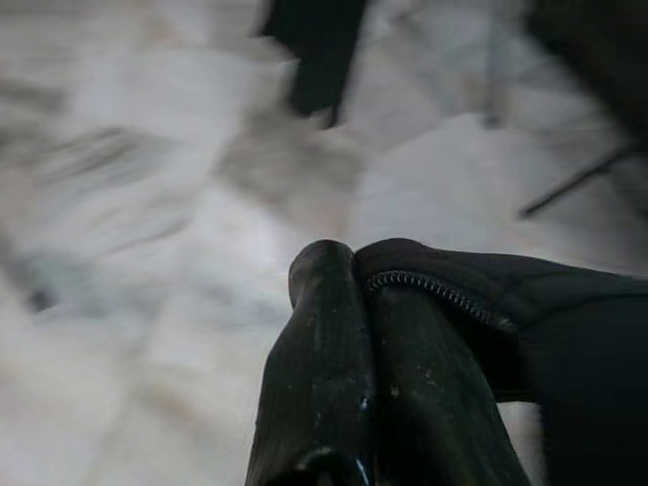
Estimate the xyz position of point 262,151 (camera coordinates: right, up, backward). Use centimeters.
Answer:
(-13.3, 19.1, -84.5)

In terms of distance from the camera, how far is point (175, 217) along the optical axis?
2.546 feet

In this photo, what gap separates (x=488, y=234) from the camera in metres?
0.831

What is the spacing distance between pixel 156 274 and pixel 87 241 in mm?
150

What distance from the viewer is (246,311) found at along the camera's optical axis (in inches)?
28.14

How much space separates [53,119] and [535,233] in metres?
1.010

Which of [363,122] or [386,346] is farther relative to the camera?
[363,122]

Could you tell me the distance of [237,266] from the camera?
750 millimetres

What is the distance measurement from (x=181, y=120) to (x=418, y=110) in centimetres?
53.1

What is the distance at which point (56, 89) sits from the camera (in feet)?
2.756

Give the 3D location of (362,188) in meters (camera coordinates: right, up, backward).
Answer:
(0.073, 0.113, -0.837)

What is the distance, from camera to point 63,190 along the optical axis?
30.56 inches

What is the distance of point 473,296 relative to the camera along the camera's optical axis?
2.80 inches

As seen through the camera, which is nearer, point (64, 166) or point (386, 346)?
point (386, 346)

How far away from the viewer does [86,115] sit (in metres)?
0.827

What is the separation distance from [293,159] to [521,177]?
1.678ft

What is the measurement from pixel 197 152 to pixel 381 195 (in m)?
0.382

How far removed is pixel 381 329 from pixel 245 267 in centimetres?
70.5

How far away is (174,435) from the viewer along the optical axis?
23.53 inches

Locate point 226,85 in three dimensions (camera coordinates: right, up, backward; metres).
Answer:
(-0.223, 0.351, -0.902)

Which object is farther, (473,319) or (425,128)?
(425,128)
